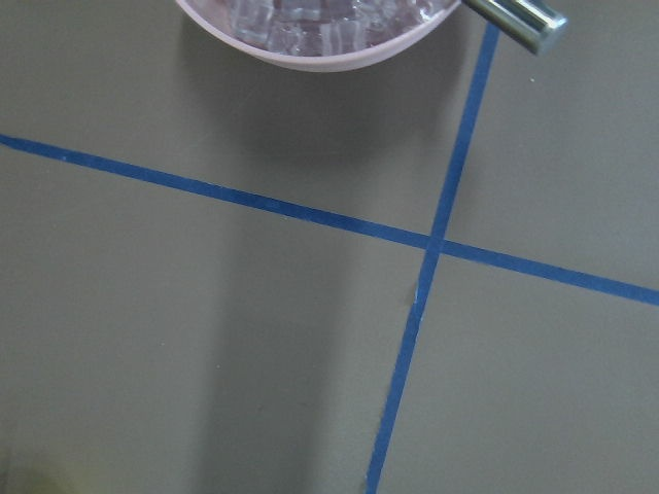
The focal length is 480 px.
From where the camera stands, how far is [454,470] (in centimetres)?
34.4

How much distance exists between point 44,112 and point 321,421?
31.7 cm

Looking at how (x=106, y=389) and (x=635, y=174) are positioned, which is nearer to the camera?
(x=635, y=174)

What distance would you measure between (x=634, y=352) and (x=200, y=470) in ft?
1.076

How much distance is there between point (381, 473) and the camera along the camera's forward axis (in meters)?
0.351

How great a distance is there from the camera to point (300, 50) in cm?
28.9

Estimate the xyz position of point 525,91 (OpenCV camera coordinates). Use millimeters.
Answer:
(134, -106, 327)

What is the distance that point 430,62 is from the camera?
33.3cm

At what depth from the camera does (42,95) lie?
366 mm

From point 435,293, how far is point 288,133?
0.157 metres

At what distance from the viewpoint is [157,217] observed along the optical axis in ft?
1.183

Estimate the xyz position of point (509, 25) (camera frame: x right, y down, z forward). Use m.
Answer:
(0.080, -0.100, 0.215)

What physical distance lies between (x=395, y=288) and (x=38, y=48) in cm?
32.8

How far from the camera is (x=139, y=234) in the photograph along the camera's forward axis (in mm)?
363

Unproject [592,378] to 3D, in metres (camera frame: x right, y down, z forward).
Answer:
(0.182, 0.093, 0.331)

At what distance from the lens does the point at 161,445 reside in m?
0.369

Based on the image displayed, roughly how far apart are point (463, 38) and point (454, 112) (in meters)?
0.051

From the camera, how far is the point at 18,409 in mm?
381

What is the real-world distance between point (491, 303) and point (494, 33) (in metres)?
0.187

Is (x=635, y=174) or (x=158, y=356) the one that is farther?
(x=158, y=356)
